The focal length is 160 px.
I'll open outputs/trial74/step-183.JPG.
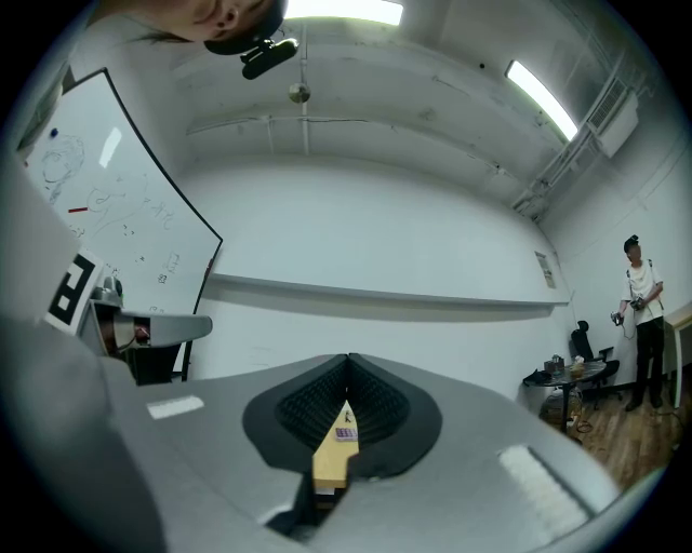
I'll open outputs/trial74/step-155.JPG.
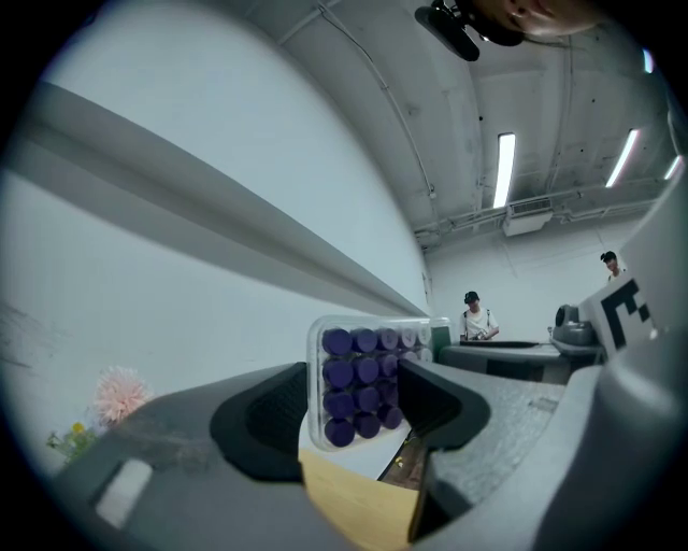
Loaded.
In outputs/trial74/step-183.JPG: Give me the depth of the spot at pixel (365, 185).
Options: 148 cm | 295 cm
148 cm

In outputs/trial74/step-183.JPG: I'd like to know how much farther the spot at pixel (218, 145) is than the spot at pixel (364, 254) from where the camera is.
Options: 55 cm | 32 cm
32 cm

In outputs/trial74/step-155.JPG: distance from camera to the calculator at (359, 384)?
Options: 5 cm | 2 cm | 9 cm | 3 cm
9 cm

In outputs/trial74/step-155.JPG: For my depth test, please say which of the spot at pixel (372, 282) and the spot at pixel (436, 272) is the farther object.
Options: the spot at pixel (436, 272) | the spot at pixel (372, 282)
the spot at pixel (436, 272)

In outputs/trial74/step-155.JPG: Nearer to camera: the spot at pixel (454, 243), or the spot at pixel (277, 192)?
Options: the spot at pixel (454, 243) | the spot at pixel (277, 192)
the spot at pixel (277, 192)

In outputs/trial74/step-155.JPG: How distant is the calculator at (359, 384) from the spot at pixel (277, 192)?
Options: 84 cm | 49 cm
49 cm

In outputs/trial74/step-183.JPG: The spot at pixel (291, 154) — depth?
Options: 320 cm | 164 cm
164 cm

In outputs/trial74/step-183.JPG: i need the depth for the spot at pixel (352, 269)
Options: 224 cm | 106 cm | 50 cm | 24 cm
106 cm

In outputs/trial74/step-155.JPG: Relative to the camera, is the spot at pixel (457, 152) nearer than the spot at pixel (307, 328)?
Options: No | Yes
No

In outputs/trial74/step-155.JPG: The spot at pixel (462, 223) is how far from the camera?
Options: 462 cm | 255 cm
255 cm

